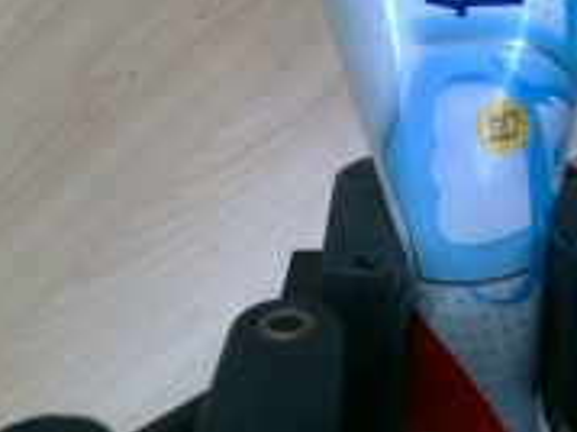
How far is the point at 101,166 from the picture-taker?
0.333 meters

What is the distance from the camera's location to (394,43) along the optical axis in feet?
0.260

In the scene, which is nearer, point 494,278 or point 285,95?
point 494,278

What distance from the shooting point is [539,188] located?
0.264 feet

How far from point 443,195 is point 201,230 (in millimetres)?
246

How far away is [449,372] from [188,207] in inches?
9.73

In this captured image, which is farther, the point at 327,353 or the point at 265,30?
the point at 265,30

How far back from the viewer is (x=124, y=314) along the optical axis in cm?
32.5

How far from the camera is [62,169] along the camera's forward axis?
33.7 cm

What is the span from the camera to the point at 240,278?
315 millimetres

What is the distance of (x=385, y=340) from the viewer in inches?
3.13

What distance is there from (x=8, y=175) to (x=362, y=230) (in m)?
0.291

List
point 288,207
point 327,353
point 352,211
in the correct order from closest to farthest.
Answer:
point 327,353 < point 352,211 < point 288,207

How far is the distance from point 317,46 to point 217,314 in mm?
127

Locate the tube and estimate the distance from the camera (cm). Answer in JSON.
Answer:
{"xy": [462, 49], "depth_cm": 7.8}

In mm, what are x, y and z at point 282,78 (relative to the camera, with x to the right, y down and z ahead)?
(-2, -62, 317)

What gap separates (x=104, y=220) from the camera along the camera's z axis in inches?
13.01

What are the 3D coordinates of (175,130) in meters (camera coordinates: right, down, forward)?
(-0.050, -0.039, 0.326)
